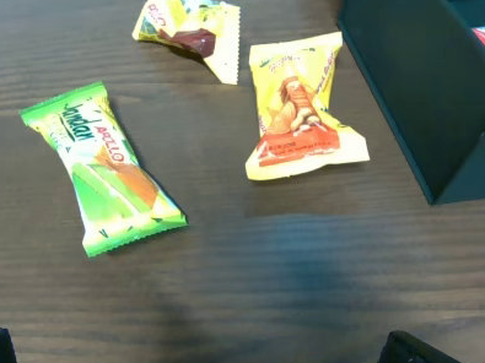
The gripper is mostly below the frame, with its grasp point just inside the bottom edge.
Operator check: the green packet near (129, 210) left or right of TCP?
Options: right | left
left
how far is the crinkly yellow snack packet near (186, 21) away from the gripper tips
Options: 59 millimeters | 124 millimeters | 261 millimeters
261 millimeters
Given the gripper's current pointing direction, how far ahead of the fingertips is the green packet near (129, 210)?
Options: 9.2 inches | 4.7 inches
4.7 inches
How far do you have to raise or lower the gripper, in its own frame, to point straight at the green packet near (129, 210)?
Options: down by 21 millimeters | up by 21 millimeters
down by 21 millimeters
